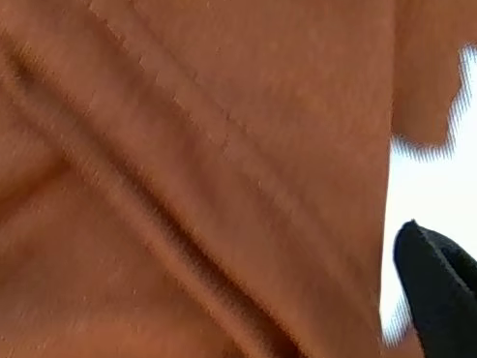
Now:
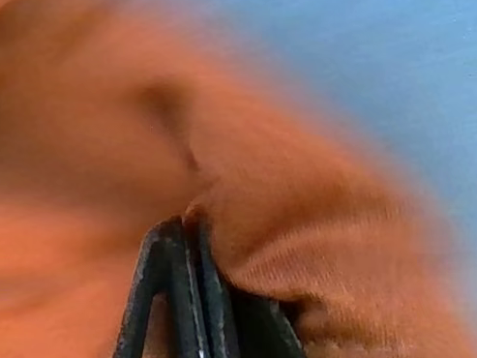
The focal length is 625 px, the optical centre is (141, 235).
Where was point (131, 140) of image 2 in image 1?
out of view
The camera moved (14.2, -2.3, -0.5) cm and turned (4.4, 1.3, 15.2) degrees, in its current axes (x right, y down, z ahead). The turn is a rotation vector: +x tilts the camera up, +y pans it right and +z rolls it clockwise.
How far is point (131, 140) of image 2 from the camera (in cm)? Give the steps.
Same point in image 1: out of view, so can't triangulate
Depth ≈ 13.3 cm
